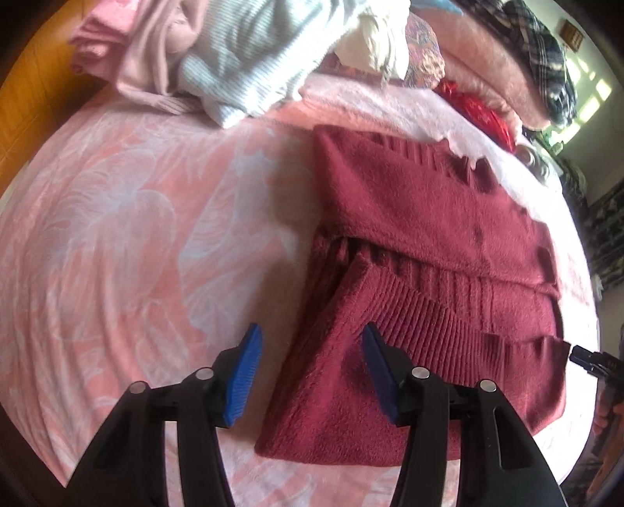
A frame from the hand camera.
1. Looking at this photo, what's the depth of the spot at pixel column 233, row 399?
(A) 0.069 meters
(B) 0.150 meters
(A) 0.069 meters
2. The spot at pixel column 363, row 467 and the spot at pixel column 499, row 139: which of them is farther from the lens?
(A) the spot at pixel column 499, row 139
(B) the spot at pixel column 363, row 467
(A) the spot at pixel column 499, row 139
3. Please tell me the depth of the spot at pixel column 259, row 419 as seen from the camera.
(A) 0.151 meters
(B) 0.032 meters
(C) 0.069 meters
(A) 0.151 meters
